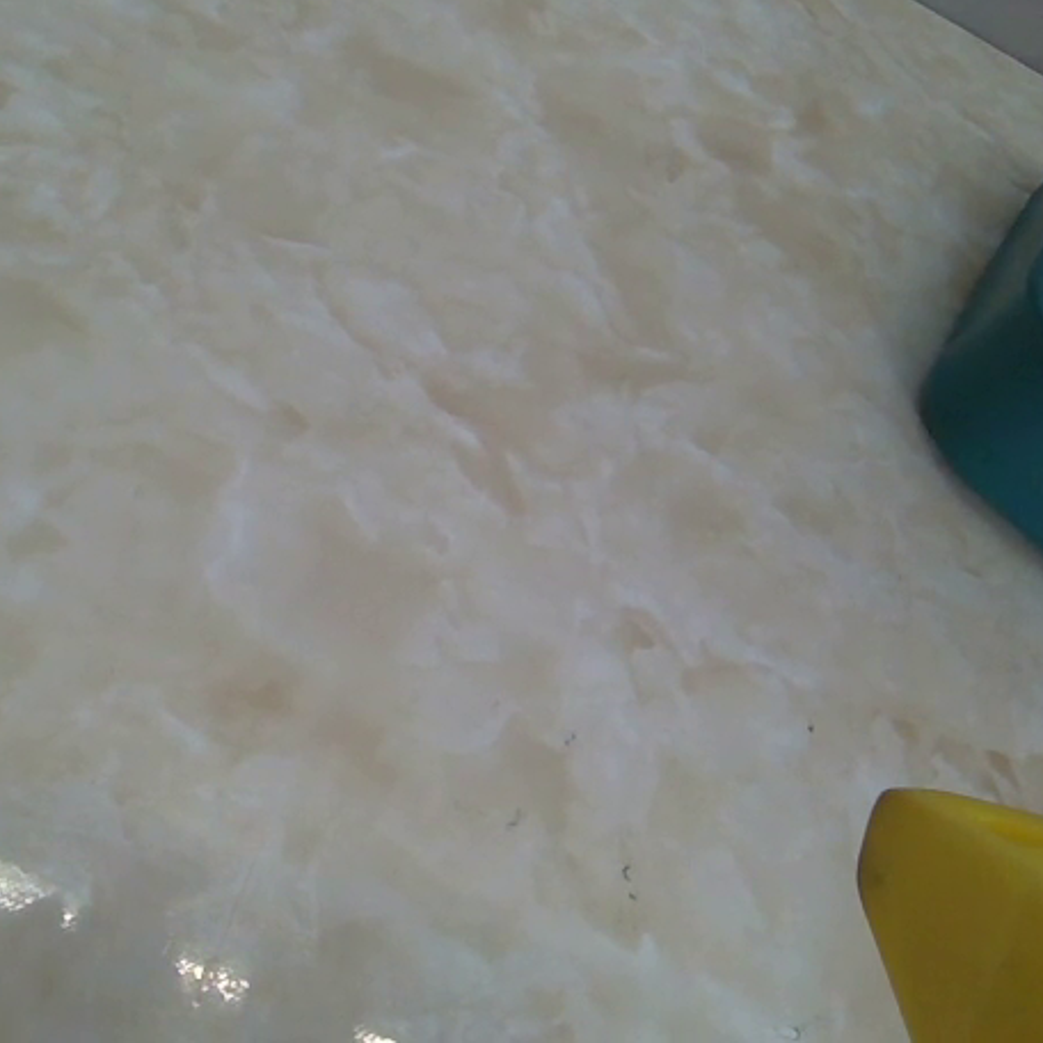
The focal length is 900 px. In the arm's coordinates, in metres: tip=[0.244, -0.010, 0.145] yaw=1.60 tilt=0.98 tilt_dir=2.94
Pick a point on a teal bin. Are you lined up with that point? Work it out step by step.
Teal bin: pixel (1041, 380)
Spot straight below the gripper: (226, 905)
Offset right in the picture: about 0.239 m
Offset up in the picture: about 0.157 m
Picture right, in the arm's axes = (cos(yaw), sin(yaw)) = (cos(1.60), sin(1.60)) = (-0.029, 1.000)
Picture up, in the arm's axes = (-sin(yaw), cos(yaw)) = (-1.000, -0.029)
Move = offset right * picture right + offset up * picture up = 0.239 * (-0.029, 1.000) + 0.157 * (-1.000, -0.029) = (-0.164, 0.234) m
New position = tip + move = (0.244, -0.010) + (-0.164, 0.234) = (0.080, 0.224) m
Length of the move = sqrt((-0.164)^2 + 0.234^2) = 0.286 m
Lined up (within 0.02 m)? 0.286 >= 0.02, so no
